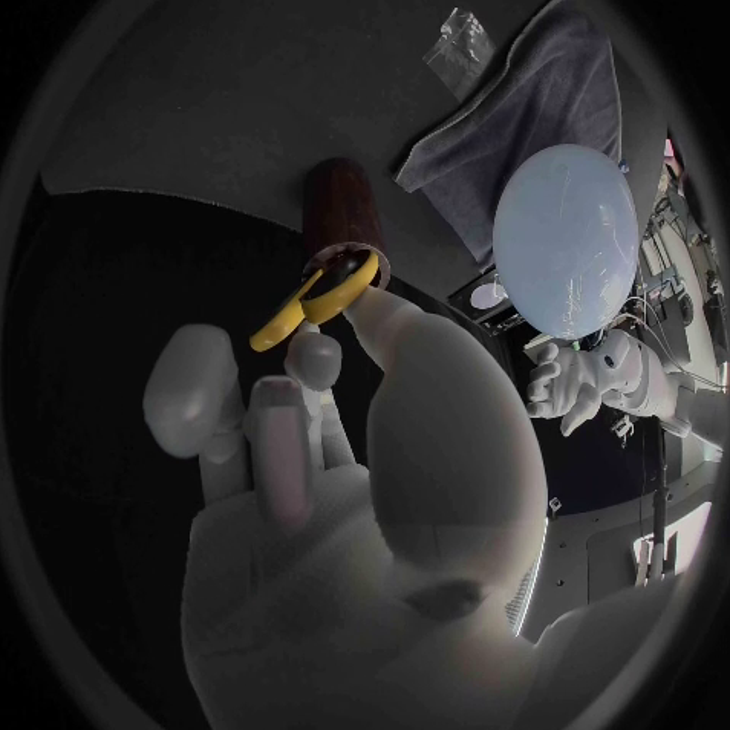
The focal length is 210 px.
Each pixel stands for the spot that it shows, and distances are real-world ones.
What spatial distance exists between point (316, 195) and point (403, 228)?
152 millimetres

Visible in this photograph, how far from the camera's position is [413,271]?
36.6 centimetres

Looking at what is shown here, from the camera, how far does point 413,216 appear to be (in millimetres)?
258

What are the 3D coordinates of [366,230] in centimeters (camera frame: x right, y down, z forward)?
(0.2, -9.0, 15.9)

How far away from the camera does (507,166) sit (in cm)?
17.6

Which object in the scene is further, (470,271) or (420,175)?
(470,271)

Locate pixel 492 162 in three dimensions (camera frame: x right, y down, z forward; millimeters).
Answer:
(156, -197, 177)

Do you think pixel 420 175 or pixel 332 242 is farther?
pixel 420 175

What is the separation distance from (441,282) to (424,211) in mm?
172

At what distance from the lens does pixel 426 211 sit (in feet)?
0.829

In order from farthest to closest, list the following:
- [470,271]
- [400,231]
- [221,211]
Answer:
[470,271], [400,231], [221,211]

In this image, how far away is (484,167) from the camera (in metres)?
0.183

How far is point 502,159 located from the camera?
17.1cm

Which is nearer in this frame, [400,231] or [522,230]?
[522,230]

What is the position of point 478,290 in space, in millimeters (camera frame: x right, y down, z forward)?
(260, -137, 420)

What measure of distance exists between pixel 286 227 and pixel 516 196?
275mm

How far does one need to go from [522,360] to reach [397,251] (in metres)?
2.597

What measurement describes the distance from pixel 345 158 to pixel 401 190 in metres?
0.080

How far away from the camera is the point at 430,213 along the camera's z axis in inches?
10.04

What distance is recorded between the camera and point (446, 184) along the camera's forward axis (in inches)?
8.26

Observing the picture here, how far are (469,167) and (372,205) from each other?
0.443ft

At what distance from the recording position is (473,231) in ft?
0.917

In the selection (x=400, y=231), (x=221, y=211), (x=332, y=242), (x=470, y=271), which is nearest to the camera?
(x=332, y=242)
